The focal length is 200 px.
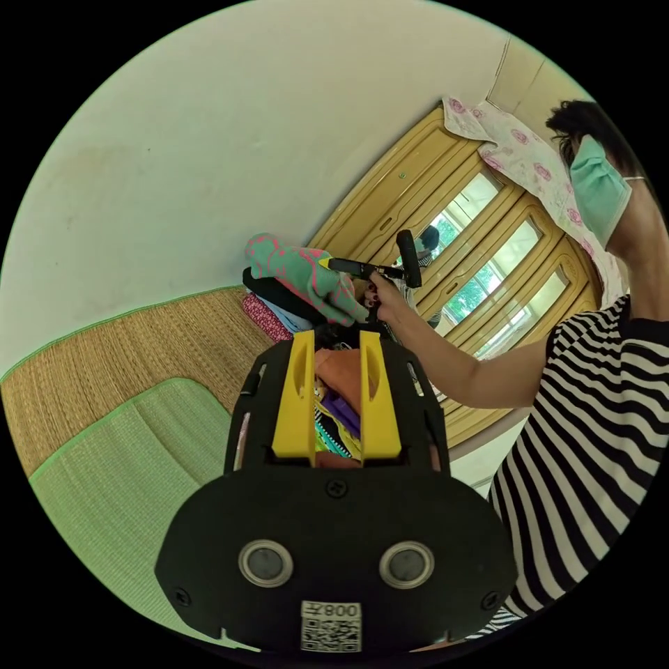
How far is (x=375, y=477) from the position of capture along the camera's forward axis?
0.05 meters

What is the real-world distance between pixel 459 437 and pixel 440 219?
1561 mm

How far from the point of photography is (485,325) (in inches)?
39.44

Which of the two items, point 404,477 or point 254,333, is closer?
point 404,477

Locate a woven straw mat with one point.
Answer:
[139, 348]

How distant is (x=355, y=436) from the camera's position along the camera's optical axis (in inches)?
17.97

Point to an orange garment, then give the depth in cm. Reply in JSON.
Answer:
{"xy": [334, 366], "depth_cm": 49.9}

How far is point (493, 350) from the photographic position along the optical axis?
3.452ft

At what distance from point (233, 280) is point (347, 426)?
2.738ft

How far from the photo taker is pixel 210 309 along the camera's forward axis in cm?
72.0

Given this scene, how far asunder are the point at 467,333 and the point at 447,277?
1.223ft

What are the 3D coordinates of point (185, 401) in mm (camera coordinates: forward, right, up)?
(449, -443, -174)

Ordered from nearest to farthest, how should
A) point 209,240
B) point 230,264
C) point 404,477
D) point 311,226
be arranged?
point 404,477 < point 209,240 < point 230,264 < point 311,226

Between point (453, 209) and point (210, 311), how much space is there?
131.0cm

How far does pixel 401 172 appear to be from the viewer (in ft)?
2.67

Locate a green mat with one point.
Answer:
[125,481]

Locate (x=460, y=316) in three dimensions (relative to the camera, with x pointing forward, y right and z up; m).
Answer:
(1.043, 0.736, 0.148)

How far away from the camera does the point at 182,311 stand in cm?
61.1

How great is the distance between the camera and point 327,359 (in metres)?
0.50

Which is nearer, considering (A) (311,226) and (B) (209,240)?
(B) (209,240)
